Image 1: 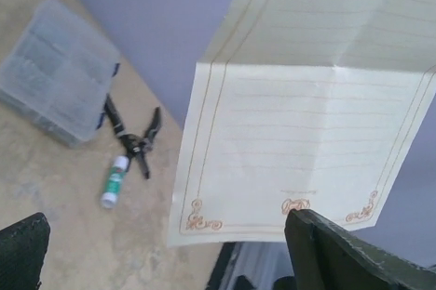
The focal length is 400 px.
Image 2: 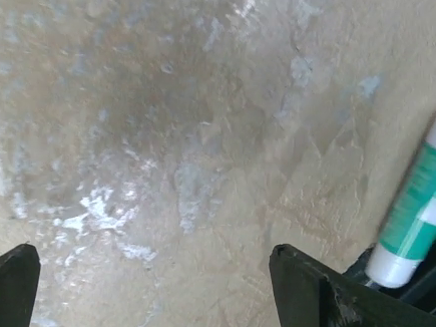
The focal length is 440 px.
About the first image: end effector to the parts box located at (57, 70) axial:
0.355 metres
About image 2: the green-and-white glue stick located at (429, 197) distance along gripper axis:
0.039 metres
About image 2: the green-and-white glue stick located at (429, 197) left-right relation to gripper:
right
